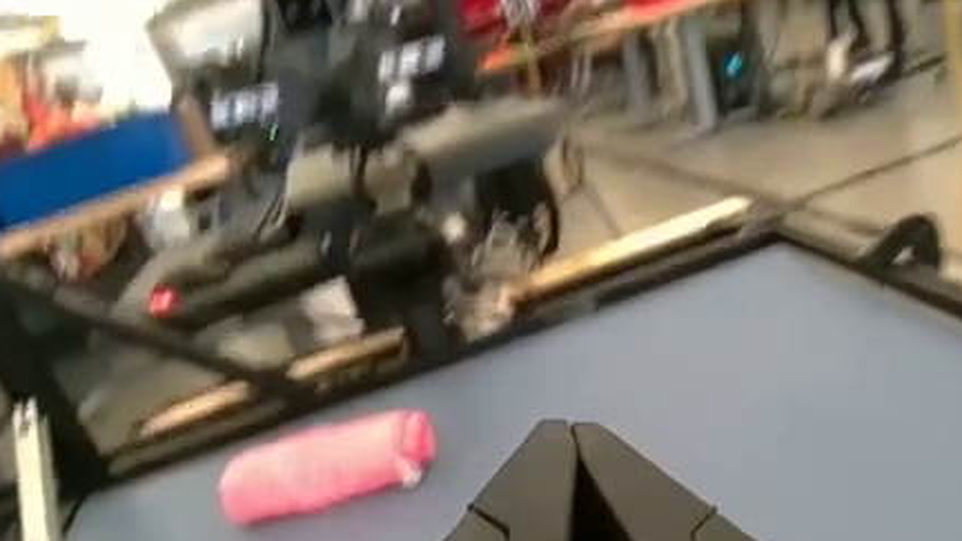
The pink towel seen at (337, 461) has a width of 6.3 centimetres.
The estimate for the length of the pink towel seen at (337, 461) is 16.9 centimetres.
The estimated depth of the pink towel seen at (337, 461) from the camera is 54.7 centimetres.
